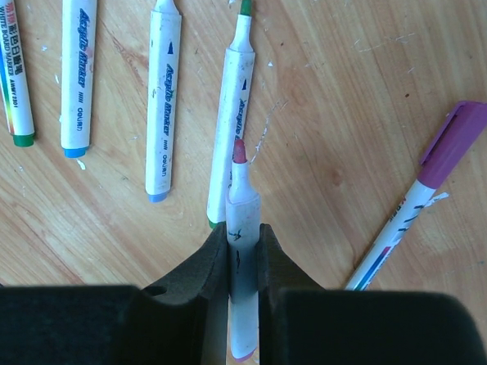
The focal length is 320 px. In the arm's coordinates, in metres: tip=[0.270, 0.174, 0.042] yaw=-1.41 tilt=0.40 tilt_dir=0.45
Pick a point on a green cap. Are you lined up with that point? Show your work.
Green cap: pixel (22, 141)
Spot straight below the gripper: (245, 232)
Gap right in the image ≈ -0.122 m
Gap up in the image ≈ 0.032 m
Image right, in the arm's axes = (cos(yaw), sin(yaw)) = (cos(-1.41), sin(-1.41)) = (0.160, -0.987)
Image up, in the arm's axes = (-sin(yaw), cos(yaw)) = (0.987, 0.160)
Move = gap right × image right + gap up × image up = -0.122 × (0.160, -0.987) + 0.032 × (0.987, 0.160) = (0.012, 0.126) m
Goal = tip + move = (0.270, 0.174) + (0.012, 0.126) = (0.282, 0.300) m
Distance to move = √(0.012² + 0.126²) = 0.127 m
Lined up (within 0.02 m)? 0.127 ≥ 0.02, so no
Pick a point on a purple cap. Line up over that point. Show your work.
Purple cap: pixel (470, 116)
Spot straight below the gripper: (245, 232)
Gap right in the image ≈ 0.092 m
Gap up in the image ≈ 0.053 m
Image right, in the arm's axes = (cos(yaw), sin(yaw)) = (cos(-1.41), sin(-1.41)) = (0.160, -0.987)
Image up, in the arm's axes = (-sin(yaw), cos(yaw)) = (0.987, 0.160)
Move = gap right × image right + gap up × image up = 0.092 × (0.160, -0.987) + 0.053 × (0.987, 0.160) = (0.067, -0.082) m
Goal = tip + move = (0.270, 0.174) + (0.067, -0.082) = (0.337, 0.092) m
Distance to move = √(0.067² + (-0.082)²) = 0.106 m
Lined up before moving (within 0.02 m)? 0.106 ≥ 0.02, so no
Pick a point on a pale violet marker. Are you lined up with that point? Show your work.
Pale violet marker: pixel (166, 20)
Spot straight below the gripper: (245, 232)
Gap right in the image ≈ -0.034 m
Gap up in the image ≈ 0.088 m
Image right, in the arm's axes = (cos(yaw), sin(yaw)) = (cos(-1.41), sin(-1.41)) = (0.160, -0.987)
Image up, in the arm's axes = (-sin(yaw), cos(yaw)) = (0.987, 0.160)
Move = gap right × image right + gap up × image up = -0.034 × (0.160, -0.987) + 0.088 × (0.987, 0.160) = (0.081, 0.048) m
Goal = tip + move = (0.270, 0.174) + (0.081, 0.048) = (0.351, 0.222) m
Distance to move = √(0.081² + 0.048²) = 0.094 m
Lined up (within 0.02 m)? 0.094 ≥ 0.02, so no
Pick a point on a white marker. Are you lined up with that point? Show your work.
White marker: pixel (78, 8)
Spot straight below the gripper: (245, 232)
Gap right in the image ≈ -0.072 m
Gap up in the image ≈ 0.092 m
Image right, in the arm's axes = (cos(yaw), sin(yaw)) = (cos(-1.41), sin(-1.41)) = (0.160, -0.987)
Image up, in the arm's axes = (-sin(yaw), cos(yaw)) = (0.987, 0.160)
Move = gap right × image right + gap up × image up = -0.072 × (0.160, -0.987) + 0.092 × (0.987, 0.160) = (0.079, 0.086) m
Goal = tip + move = (0.270, 0.174) + (0.079, 0.086) = (0.349, 0.260) m
Distance to move = √(0.079² + 0.086²) = 0.117 m
Lined up (within 0.02 m)? 0.117 ≥ 0.02, so no
